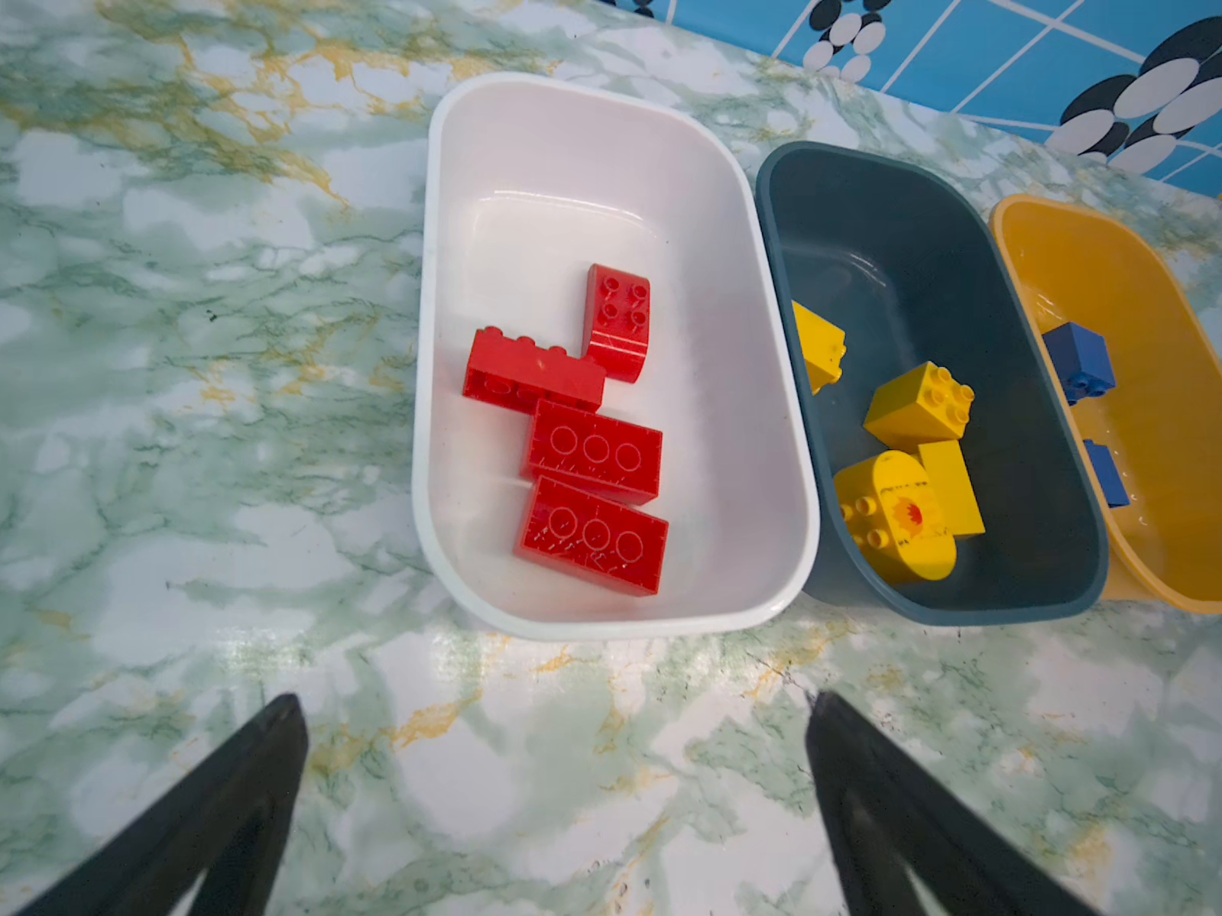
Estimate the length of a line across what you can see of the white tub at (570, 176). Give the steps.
Actual size ~ 24.5 cm
Edges: (615, 95), (615, 638)
Size in the image = 638 - 95 = 543 px
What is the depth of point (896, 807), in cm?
7.0
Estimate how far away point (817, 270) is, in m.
0.354
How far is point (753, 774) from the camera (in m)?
0.235
